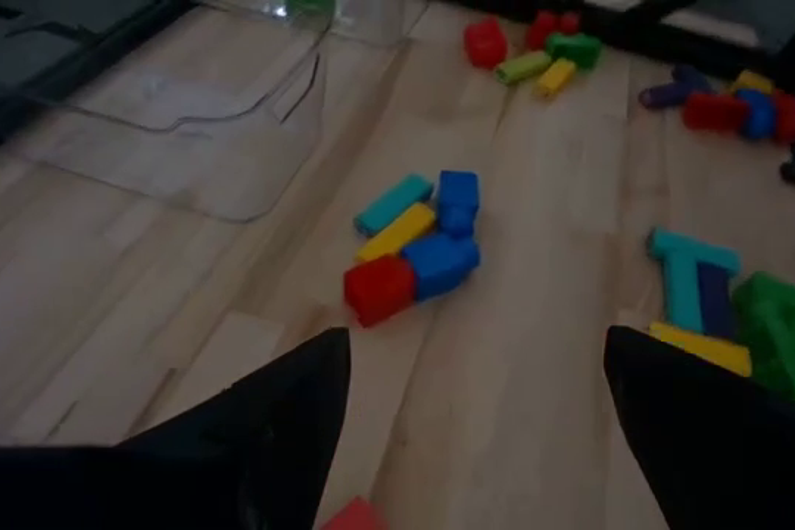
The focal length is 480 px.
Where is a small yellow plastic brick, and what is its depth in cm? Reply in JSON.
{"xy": [412, 223], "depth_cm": 38.7}
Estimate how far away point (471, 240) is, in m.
0.37
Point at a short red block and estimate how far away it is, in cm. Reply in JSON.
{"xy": [380, 278], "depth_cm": 33.1}
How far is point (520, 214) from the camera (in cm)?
43.3
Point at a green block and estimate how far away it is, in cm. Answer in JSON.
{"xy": [576, 46], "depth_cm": 57.6}
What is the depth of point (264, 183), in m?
0.41
